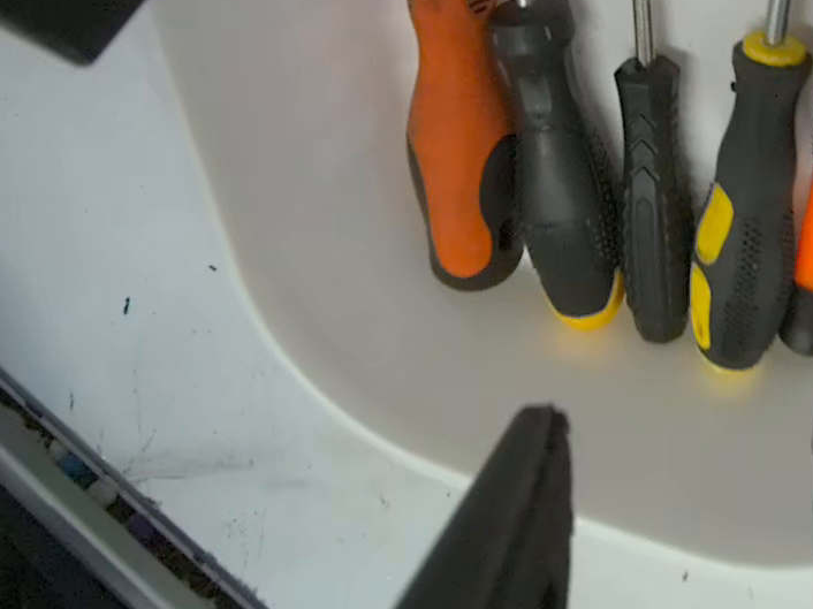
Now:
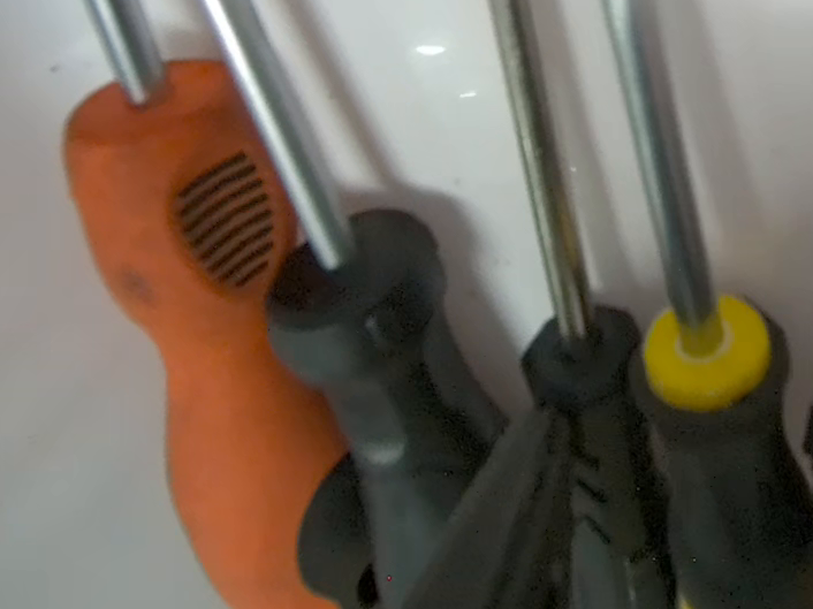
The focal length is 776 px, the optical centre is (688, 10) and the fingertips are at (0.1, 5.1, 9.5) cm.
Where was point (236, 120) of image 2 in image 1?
out of view
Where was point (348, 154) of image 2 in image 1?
out of view
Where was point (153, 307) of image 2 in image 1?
[437, 14]
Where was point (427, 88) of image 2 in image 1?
out of view
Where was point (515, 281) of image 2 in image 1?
[606, 38]
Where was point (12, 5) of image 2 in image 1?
out of view
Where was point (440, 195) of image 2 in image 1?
out of view
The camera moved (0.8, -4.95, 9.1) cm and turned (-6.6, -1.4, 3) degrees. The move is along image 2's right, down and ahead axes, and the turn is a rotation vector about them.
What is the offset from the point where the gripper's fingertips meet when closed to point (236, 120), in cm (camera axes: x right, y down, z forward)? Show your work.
In image 1: out of view, so can't triangulate
Depth by eye ≈ 9.2 cm
Right of the camera = (x - centre x) * depth / focal length = (236 - 688) * 9.2 / 776 = -5.4 cm
Down from the camera = (y - centre y) * depth / focal length = (120 - 10) * 9.2 / 776 = 1.3 cm
From the fingertips = (right, down, depth) - fingertips = (-5.4, 1.3, 9.2) - (0.1, 5.1, 9.5) = (-5.5, -3.8, -0.3) cm
Is that point where the fingertips would close? no
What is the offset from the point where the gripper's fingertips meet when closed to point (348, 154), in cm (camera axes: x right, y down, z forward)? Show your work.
In image 1: out of view, so can't triangulate
Depth by eye ≈ 9.8 cm
Right of the camera = (x - centre x) * depth / focal length = (348 - 688) * 9.8 / 776 = -4.3 cm
Down from the camera = (y - centre y) * depth / focal length = (154 - 10) * 9.8 / 776 = 1.8 cm
From the fingertips = (right, down, depth) - fingertips = (-4.3, 1.8, 9.8) - (0.1, 5.1, 9.5) = (-4.4, -3.3, 0.3) cm
Is that point where the fingertips would close? no
